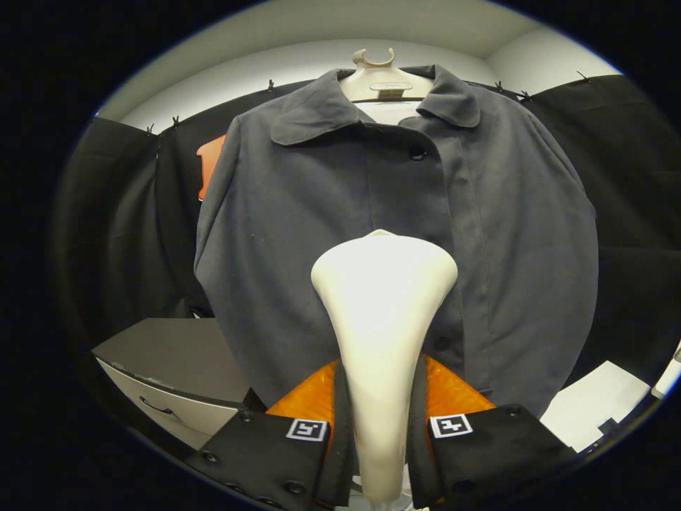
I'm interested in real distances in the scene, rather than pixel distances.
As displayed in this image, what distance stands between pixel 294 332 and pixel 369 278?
10.2cm

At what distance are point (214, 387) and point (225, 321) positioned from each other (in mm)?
152

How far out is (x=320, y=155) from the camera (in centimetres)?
19.4

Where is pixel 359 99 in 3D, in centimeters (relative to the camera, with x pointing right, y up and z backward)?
(1.1, 21.3, -20.9)

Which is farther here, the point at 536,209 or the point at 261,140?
the point at 261,140

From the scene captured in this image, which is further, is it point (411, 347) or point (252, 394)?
point (252, 394)

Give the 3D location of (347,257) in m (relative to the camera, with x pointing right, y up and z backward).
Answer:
(0.005, -0.001, -0.147)

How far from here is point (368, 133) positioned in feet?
0.596

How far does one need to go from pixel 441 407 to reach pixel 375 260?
0.103m

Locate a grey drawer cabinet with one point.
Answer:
[168,370]

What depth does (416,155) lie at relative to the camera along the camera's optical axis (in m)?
0.174

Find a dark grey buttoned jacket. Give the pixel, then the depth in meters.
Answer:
[317, 234], 0.192 meters

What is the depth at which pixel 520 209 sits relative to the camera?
16.9 centimetres

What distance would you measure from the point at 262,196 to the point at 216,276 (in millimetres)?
93

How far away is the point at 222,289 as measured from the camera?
183 millimetres

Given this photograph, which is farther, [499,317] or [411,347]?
[499,317]

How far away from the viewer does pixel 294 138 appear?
7.75 inches

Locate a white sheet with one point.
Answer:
(592, 404)

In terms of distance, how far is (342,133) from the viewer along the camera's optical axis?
0.623ft

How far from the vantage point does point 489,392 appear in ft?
0.517

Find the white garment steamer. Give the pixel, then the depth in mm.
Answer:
[381,305], 126 mm

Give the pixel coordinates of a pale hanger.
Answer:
(383, 81)
